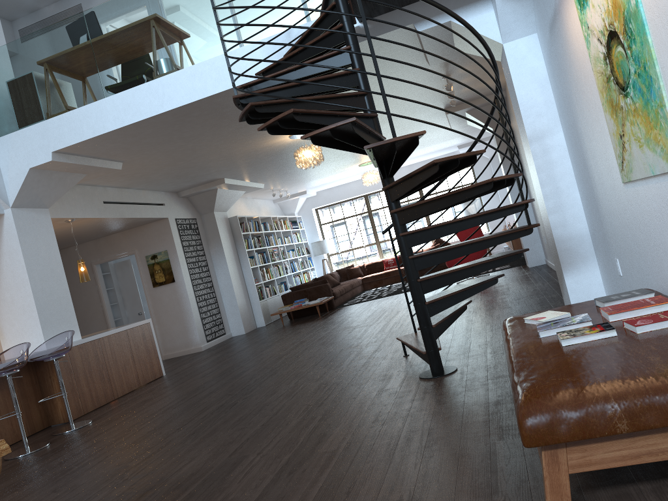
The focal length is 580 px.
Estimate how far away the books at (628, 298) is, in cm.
306.3
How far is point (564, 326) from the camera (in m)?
2.785
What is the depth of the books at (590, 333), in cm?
253.4
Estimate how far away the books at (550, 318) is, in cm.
312.7
